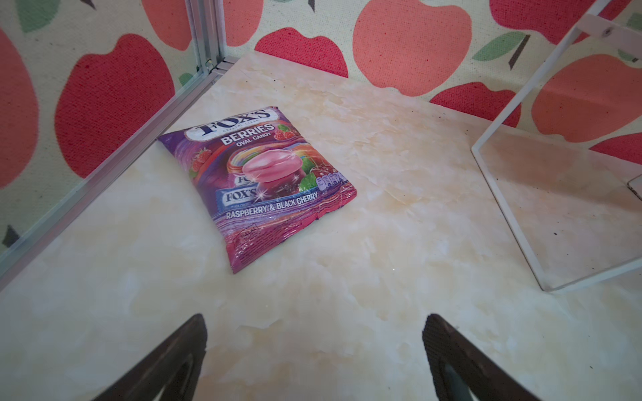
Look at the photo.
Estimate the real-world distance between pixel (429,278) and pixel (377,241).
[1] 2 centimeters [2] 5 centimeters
[2]
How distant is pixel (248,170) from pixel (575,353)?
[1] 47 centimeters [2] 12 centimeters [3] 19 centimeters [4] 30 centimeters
[4]
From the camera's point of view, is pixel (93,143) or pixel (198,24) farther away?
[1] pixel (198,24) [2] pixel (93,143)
[1]
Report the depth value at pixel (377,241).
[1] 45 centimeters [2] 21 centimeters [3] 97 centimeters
[2]
